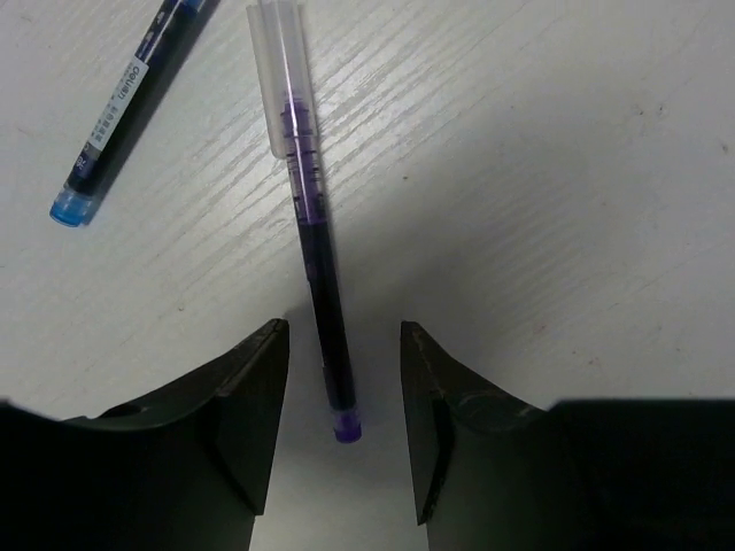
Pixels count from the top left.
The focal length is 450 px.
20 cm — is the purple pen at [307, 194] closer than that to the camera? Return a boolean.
true

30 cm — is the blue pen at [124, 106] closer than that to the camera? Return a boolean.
true

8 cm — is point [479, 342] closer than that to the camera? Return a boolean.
false

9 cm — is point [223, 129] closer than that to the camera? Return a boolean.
false

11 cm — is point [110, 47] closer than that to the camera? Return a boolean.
false

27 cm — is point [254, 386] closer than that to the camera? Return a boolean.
true

